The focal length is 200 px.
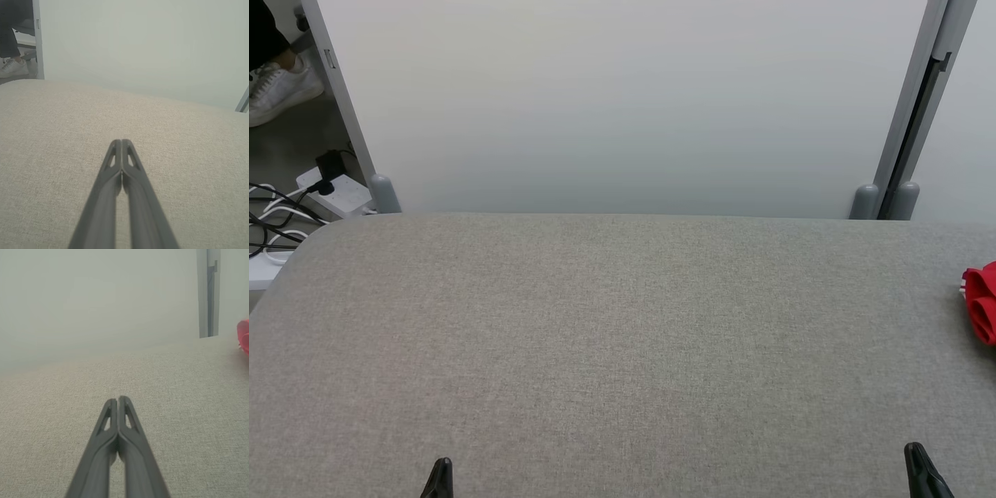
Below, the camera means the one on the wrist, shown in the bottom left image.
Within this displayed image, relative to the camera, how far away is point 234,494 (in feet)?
0.54

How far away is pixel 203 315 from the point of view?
722mm

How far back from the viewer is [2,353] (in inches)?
33.34

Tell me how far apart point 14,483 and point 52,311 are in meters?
0.66

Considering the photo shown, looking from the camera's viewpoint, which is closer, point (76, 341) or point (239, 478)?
point (239, 478)

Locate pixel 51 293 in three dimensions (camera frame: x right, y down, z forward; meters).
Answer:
(-0.263, -0.289, 0.726)

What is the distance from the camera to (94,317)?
0.75 metres

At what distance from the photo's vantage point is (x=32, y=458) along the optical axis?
9.76 inches

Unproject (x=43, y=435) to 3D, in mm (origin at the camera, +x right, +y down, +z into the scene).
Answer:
(-118, 90, 280)

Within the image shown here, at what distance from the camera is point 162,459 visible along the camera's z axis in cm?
20.6

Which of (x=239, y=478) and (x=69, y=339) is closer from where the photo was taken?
(x=239, y=478)

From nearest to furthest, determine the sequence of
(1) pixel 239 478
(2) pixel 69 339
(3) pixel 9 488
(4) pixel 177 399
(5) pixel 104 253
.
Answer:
(1) pixel 239 478 < (3) pixel 9 488 < (4) pixel 177 399 < (5) pixel 104 253 < (2) pixel 69 339

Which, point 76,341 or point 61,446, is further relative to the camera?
point 76,341

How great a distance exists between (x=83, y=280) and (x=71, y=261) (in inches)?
2.61

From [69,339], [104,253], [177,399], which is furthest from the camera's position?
[69,339]

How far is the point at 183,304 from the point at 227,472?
0.63m

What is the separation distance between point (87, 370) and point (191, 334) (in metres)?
0.47

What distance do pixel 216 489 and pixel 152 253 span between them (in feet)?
2.24

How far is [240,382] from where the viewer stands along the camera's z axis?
0.943ft

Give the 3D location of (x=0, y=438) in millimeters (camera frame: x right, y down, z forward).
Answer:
(-196, 103, 299)

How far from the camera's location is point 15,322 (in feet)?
2.57

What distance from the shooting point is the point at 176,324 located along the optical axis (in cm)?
74.3

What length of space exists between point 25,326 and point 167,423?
2.441 feet
